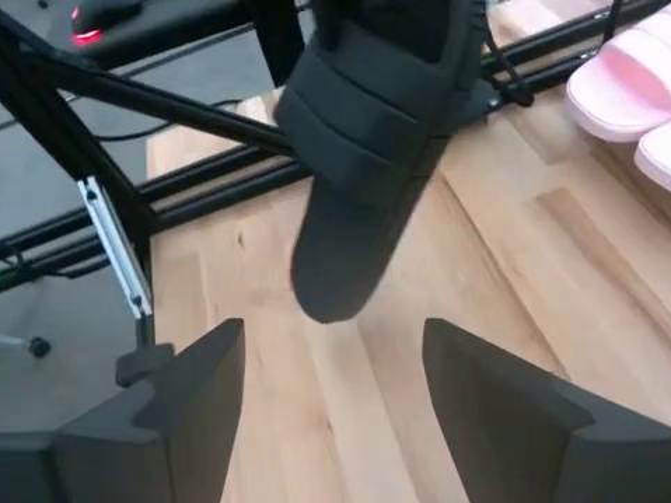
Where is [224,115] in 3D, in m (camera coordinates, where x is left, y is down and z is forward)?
(0.112, -0.136, 0.451)

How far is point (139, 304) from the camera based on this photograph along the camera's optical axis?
0.46m

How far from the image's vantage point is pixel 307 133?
25.5cm

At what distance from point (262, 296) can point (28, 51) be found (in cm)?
29.0

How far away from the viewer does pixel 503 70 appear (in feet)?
1.78

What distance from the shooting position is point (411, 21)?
0.706 feet

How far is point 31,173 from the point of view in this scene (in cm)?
211.2

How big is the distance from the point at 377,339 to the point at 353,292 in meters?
0.13

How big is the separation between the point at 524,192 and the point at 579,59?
0.629 feet

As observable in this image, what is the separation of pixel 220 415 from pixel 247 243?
1.388ft

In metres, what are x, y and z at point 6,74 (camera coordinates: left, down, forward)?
(0.264, -0.142, 0.345)

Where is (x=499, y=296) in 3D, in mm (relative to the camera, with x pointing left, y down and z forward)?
(-141, 39, 404)

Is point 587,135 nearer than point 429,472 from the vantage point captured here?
No

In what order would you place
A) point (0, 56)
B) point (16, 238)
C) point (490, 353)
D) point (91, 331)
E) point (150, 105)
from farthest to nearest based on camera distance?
point (91, 331), point (16, 238), point (150, 105), point (0, 56), point (490, 353)

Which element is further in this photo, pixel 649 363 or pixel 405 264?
pixel 405 264

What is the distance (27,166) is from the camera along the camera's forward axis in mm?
2153

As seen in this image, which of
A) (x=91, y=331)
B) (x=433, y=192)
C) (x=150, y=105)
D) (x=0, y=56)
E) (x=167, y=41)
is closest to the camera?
(x=0, y=56)

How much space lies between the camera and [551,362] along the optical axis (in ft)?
1.20

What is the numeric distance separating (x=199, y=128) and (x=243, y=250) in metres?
0.13

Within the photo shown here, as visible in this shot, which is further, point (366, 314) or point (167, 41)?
point (167, 41)

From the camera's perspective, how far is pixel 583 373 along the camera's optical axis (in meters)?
0.36

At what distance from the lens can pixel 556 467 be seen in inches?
2.54

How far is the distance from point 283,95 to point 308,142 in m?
0.04
